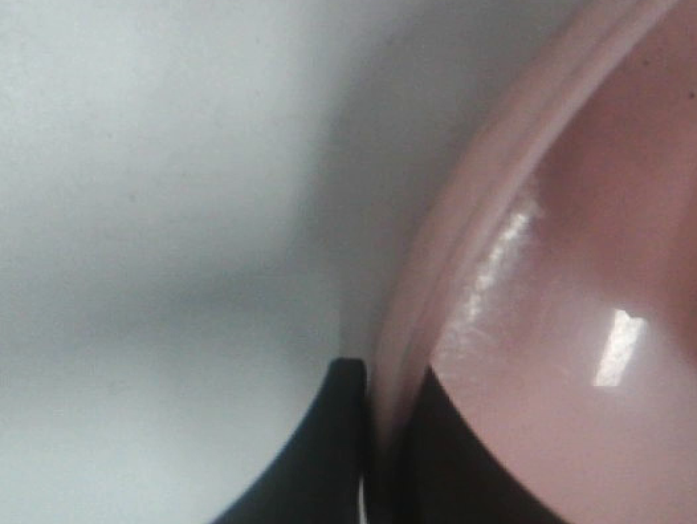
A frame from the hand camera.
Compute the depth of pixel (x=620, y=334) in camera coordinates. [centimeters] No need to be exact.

about 13 cm

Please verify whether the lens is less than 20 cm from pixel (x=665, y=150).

yes

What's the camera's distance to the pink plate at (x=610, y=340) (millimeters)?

about 131 mm

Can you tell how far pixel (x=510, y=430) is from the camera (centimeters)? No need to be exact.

about 13 cm

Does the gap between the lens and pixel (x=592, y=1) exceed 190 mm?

no

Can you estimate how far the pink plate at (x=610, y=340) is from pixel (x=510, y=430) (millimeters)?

about 27 mm

